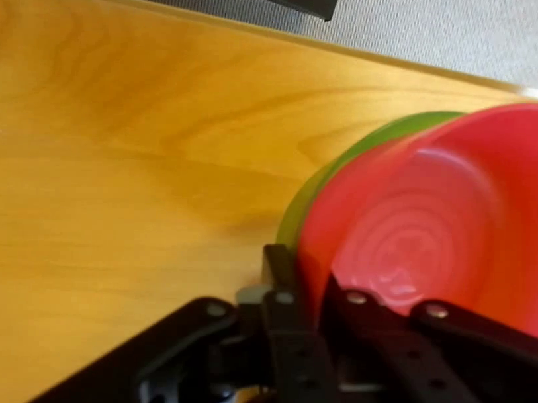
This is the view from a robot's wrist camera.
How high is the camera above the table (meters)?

It's 0.250 m up.

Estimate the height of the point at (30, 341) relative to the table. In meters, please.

Its height is 0.000 m.

